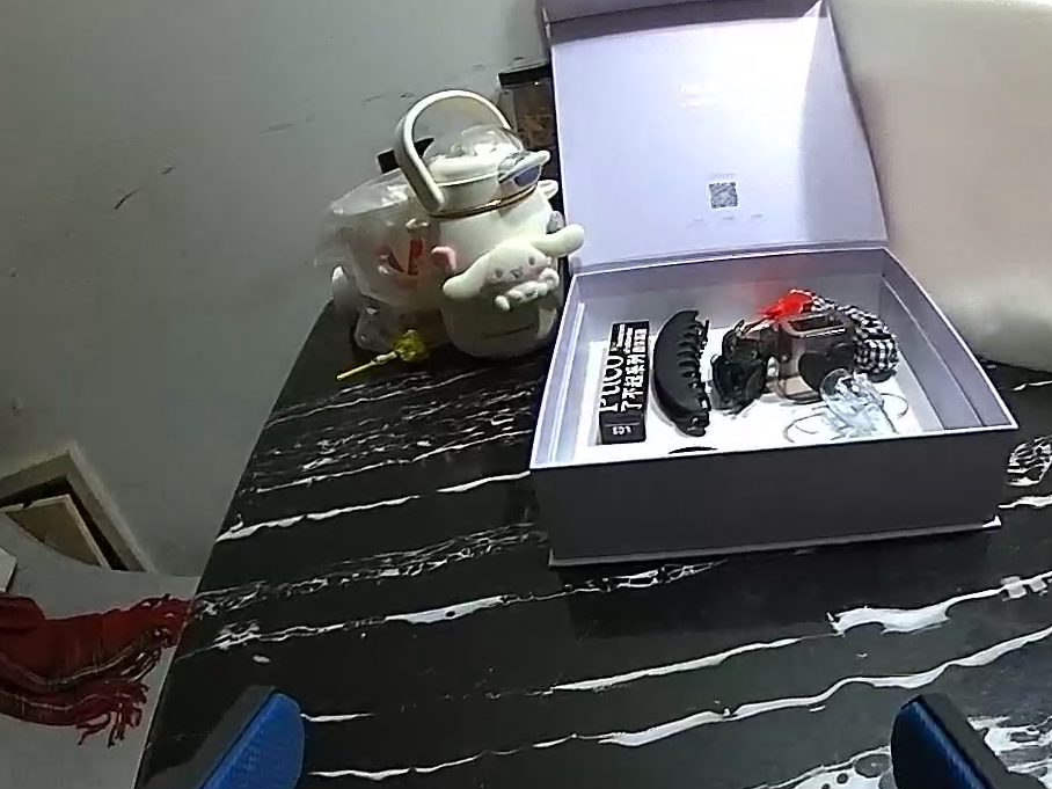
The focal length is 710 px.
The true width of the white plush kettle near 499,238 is 3.4in.
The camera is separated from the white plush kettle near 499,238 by 17.5in.
